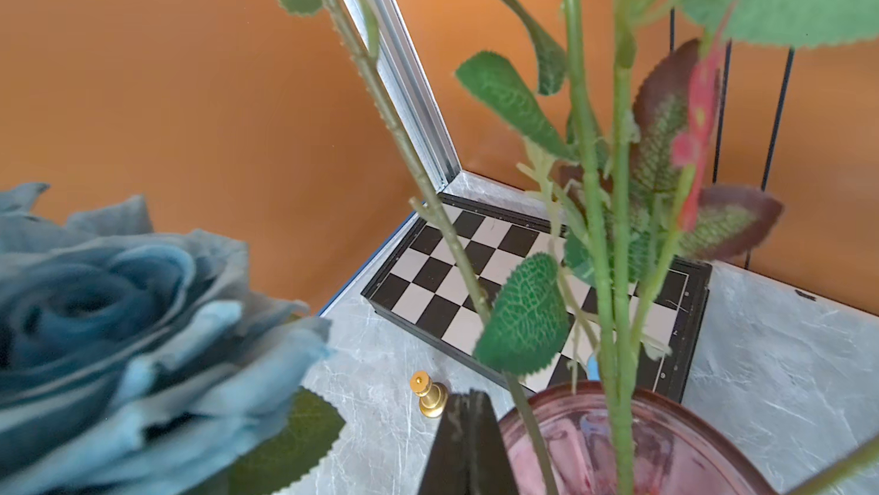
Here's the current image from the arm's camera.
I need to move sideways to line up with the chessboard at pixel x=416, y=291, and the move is 59 millimetres to the left.
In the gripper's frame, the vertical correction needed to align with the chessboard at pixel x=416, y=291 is 193 millimetres down.
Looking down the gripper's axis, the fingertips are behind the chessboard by 270 millimetres.
